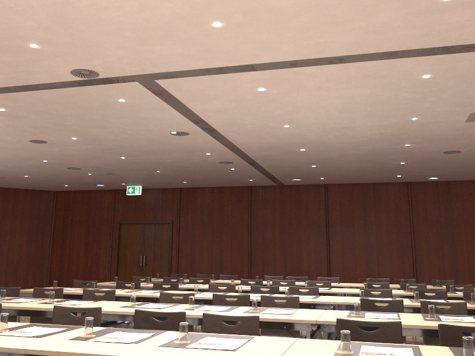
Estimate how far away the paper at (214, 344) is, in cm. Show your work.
Edge pixels: (187, 346), (250, 339)
Actual span: about 38.4 cm
Apparent span = sqrt((250 - 187)^2 + (346 - 339)^2) = 63 px
Focal length: about 520 px
Distance = focal length * actual span / apparent span = 520 * 38.4 / 63 = 317.0 cm
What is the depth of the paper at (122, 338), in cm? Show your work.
Edge pixels: (91, 341), (155, 334)
Actual span: about 41.3 cm
Apparent span = sqrt((155 - 91)^2 + (341 - 334)^2) = 64 px
Distance = focal length * actual span / apparent span = 520 * 41.3 / 64 = 335.6 cm
